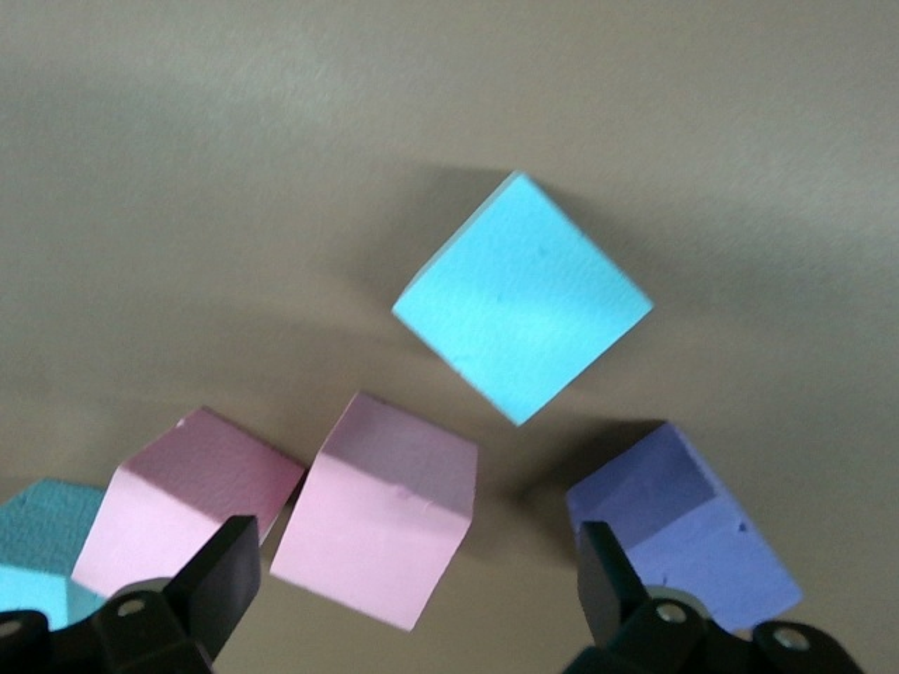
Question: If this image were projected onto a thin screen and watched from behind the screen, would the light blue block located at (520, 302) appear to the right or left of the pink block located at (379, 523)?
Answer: left

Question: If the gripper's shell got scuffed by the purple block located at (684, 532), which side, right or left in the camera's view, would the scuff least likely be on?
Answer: left

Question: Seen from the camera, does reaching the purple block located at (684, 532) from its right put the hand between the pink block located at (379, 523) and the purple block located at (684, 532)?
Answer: no

